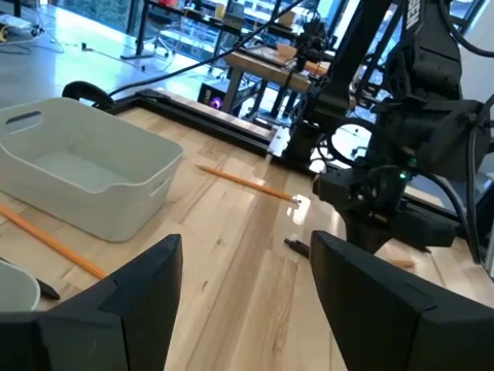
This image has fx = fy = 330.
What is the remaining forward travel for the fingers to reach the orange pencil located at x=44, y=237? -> Around 20.0 centimetres forward.
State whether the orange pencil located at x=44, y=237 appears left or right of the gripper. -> Going by the photo, left.
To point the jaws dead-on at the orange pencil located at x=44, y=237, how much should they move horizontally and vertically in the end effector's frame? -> The gripper should go 18.1 centimetres left and 10.4 centimetres down.
